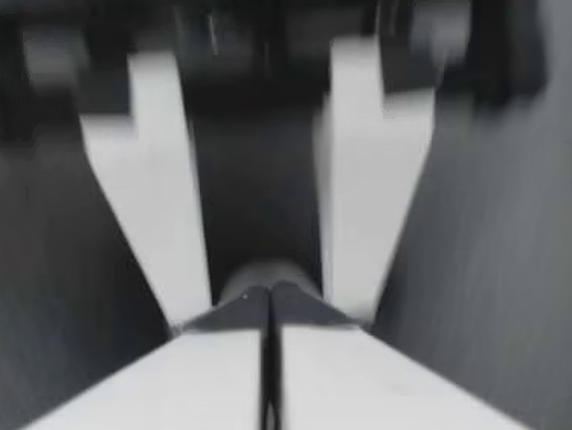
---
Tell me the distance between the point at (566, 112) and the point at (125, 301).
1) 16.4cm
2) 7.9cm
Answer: 1
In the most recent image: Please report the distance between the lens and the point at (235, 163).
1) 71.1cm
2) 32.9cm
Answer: 2
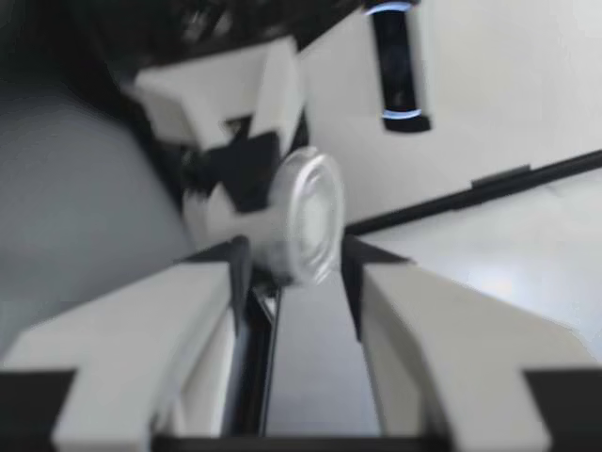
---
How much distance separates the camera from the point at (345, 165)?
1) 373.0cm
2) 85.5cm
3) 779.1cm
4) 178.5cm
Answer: 2
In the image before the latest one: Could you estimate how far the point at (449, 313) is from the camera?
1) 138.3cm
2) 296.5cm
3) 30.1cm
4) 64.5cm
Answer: 3
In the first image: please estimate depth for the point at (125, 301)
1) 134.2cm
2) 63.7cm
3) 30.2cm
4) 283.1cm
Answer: 3
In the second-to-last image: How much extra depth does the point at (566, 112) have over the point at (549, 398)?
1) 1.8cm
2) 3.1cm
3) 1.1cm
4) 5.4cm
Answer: 4
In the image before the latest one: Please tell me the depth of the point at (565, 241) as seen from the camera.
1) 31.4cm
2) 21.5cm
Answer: 1
